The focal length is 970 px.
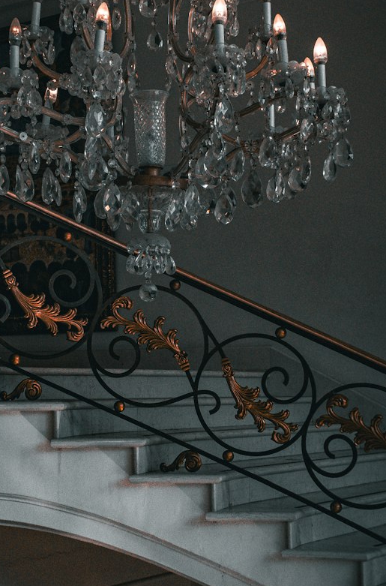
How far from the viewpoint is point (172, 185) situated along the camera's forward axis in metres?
2.68

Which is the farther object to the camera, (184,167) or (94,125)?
(184,167)

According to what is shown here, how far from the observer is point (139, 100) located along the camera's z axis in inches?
102

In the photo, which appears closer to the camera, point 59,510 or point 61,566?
point 59,510

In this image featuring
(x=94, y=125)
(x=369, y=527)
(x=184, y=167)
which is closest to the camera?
(x=94, y=125)

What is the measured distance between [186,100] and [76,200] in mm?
542

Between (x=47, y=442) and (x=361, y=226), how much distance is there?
2.55m

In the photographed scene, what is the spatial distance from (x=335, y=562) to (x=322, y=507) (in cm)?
21

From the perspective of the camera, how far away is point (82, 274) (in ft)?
19.9

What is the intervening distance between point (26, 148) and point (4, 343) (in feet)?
3.32

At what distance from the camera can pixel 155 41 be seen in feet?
8.89

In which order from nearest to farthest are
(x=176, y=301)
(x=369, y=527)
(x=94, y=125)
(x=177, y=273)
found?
(x=94, y=125), (x=177, y=273), (x=369, y=527), (x=176, y=301)

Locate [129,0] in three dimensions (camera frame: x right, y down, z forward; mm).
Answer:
(-182, -840, 2756)

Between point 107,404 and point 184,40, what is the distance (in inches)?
103

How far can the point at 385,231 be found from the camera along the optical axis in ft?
17.5

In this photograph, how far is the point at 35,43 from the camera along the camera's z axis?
269cm

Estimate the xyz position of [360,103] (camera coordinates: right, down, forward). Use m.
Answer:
(0.92, -1.05, 5.41)

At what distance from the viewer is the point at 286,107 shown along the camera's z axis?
2689mm

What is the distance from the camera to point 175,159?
232 inches

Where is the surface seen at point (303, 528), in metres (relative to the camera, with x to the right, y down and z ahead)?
(0.39, 0.84, 3.55)

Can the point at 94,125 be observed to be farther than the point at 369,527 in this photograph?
No

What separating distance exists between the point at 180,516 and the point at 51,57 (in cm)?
171

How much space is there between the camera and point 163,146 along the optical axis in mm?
2635
